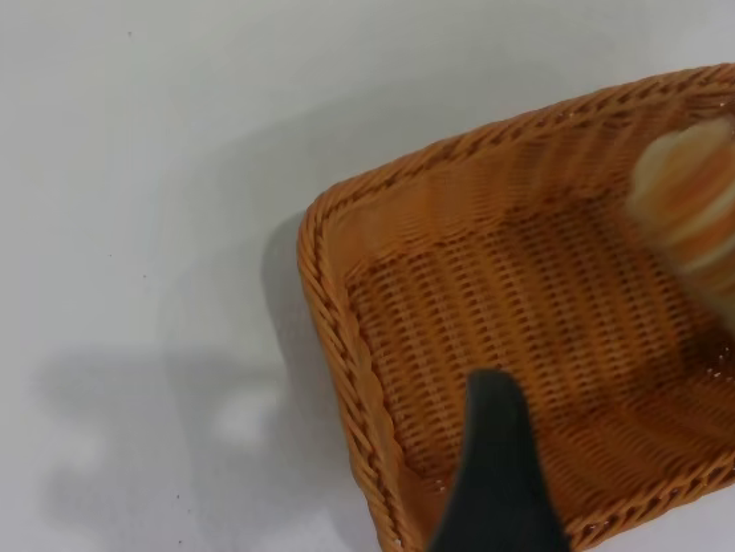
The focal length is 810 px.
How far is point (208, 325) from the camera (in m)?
0.46
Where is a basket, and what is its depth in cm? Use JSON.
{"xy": [466, 285], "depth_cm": 48.3}
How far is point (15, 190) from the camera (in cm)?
45.1
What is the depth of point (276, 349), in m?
0.47
